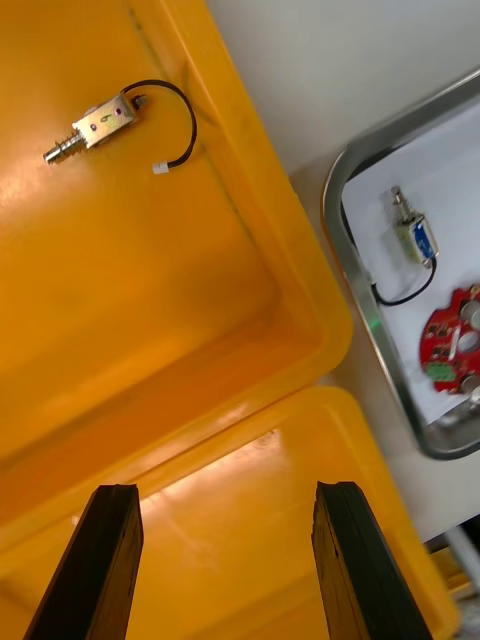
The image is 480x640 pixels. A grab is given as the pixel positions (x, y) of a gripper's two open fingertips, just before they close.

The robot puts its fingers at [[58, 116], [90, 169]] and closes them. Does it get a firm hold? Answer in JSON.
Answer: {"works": true}

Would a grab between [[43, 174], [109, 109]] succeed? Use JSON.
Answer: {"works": false, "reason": "finger_hits_object"}

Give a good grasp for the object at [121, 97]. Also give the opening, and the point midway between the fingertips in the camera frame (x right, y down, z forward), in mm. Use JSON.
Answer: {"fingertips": [[67, 96], [110, 165]], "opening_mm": 38, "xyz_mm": [-75, -95, 207]}

